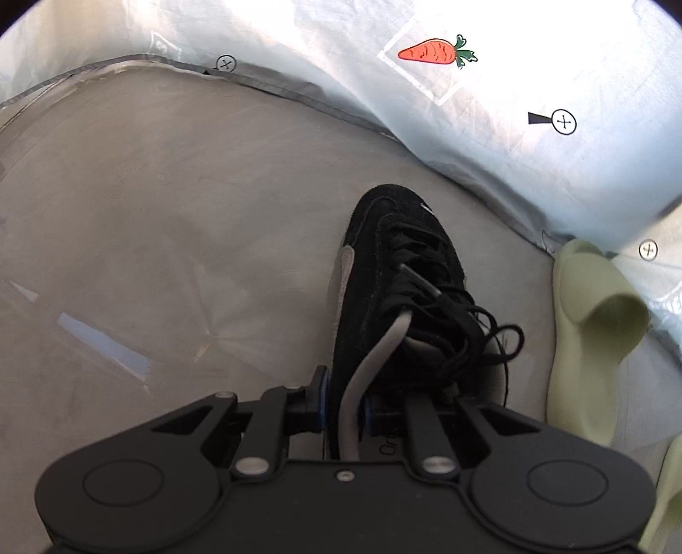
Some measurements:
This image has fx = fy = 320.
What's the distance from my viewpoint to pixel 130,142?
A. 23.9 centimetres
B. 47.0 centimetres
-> A. 23.9 centimetres
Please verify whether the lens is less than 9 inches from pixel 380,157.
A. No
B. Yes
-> A. No
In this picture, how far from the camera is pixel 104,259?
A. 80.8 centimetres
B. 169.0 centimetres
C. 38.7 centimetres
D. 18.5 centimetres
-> D. 18.5 centimetres
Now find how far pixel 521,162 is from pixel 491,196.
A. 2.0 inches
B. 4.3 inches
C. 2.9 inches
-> A. 2.0 inches
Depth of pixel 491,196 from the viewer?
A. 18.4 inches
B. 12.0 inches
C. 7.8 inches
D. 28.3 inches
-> B. 12.0 inches
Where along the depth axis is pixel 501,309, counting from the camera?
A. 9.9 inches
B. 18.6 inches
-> A. 9.9 inches
